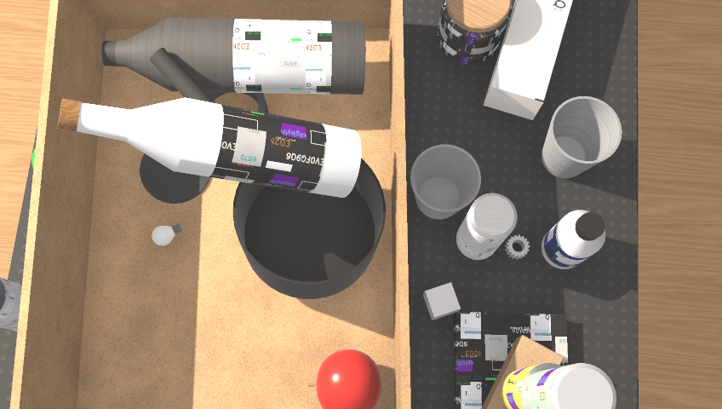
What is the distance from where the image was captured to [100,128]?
2.548 ft

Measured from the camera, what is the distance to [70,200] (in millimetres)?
945

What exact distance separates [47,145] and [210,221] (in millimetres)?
226

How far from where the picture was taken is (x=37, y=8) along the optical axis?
2.004 metres

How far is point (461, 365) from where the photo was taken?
95.8 cm

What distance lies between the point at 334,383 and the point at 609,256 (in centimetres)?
38.6

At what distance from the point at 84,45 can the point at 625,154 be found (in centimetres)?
70.2

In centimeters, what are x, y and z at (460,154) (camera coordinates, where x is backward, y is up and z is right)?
(-96.0, 6.0, 11.9)

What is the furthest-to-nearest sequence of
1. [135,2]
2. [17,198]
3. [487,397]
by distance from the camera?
[17,198] → [135,2] → [487,397]

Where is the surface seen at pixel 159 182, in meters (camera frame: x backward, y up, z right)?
(-1.027, 0.028, -0.258)

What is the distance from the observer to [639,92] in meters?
1.951

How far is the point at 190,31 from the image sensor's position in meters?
0.933

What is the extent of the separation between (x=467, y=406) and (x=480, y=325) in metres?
0.097

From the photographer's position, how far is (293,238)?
38.37 inches

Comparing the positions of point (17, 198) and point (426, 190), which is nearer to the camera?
point (426, 190)

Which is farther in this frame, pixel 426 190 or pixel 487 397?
pixel 426 190

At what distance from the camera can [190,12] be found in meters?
1.039

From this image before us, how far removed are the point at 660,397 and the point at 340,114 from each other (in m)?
1.135

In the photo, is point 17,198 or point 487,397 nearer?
point 487,397

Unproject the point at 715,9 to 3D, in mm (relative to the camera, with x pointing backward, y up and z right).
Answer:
(-2006, 487, 887)

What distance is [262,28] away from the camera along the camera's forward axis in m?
0.942

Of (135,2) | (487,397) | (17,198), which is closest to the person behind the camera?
(487,397)

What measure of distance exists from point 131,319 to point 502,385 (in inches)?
17.90
